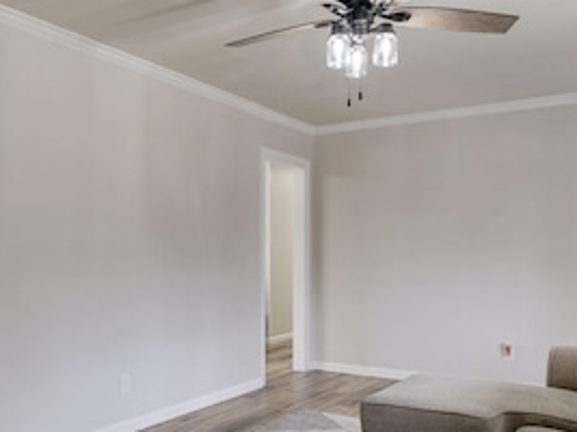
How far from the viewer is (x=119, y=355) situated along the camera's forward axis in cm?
379

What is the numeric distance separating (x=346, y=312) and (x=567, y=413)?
3.41 meters

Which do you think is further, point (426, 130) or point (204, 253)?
point (426, 130)

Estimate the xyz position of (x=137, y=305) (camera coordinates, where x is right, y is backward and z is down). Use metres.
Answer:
(-1.01, -3.94, 0.59)

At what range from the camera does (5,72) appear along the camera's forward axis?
10.2ft

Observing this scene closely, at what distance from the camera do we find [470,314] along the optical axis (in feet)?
17.8

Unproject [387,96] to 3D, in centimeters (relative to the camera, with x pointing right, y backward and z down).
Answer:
(75, -506, -93)

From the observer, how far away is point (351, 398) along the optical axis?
16.0 ft

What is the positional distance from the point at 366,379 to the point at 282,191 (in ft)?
11.5

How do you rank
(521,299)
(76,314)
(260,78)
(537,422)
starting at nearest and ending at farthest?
(537,422)
(76,314)
(260,78)
(521,299)

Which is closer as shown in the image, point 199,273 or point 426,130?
point 199,273

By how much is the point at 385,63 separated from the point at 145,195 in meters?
1.96

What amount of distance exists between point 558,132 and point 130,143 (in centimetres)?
341

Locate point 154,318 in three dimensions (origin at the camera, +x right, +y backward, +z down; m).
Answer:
(-0.93, -4.09, 0.70)

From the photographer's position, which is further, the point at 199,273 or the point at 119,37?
the point at 199,273

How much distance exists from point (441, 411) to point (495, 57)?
97.7 inches

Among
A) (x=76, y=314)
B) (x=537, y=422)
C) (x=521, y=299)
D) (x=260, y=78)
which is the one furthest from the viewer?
(x=521, y=299)

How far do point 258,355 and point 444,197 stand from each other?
212cm

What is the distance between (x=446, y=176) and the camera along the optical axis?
5.58 m

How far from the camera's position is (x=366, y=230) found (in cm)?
588

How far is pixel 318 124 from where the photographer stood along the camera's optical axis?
6006 millimetres

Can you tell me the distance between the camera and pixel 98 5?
308 centimetres

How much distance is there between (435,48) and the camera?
393 centimetres
